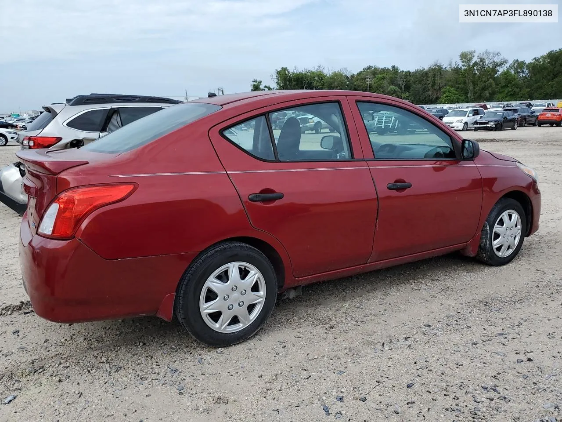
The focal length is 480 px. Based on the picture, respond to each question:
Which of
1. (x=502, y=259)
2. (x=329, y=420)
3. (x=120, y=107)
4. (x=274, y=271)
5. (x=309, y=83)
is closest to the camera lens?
(x=329, y=420)

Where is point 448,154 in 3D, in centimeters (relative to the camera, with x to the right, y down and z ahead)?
(146, -49, 417)

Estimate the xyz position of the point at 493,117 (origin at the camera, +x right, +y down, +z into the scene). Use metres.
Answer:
(14.71, -6.50, 33.09)

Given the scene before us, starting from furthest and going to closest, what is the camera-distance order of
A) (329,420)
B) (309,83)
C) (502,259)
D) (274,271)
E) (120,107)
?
(309,83) > (120,107) > (502,259) > (274,271) > (329,420)

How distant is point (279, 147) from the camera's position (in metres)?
3.31

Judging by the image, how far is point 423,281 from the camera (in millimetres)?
4336

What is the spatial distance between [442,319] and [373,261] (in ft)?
2.18

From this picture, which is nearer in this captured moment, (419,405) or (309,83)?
(419,405)

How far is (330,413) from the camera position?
2.47 m

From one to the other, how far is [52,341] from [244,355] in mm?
1337

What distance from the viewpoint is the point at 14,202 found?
629 centimetres

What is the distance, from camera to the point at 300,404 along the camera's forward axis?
2.55m

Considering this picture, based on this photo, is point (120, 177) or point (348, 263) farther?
point (348, 263)

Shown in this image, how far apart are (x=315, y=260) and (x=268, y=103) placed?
1.16m

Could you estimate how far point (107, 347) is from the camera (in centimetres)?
317

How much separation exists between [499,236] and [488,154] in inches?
31.0

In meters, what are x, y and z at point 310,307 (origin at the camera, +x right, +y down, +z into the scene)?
(0.24, 0.77, 3.81)

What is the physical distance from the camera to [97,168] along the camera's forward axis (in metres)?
2.70

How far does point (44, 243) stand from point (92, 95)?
560 cm

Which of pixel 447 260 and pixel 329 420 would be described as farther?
pixel 447 260

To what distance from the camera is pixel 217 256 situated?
9.70 ft

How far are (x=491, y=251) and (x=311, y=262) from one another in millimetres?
2101

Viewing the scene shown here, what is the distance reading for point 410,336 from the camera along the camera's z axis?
3271 millimetres
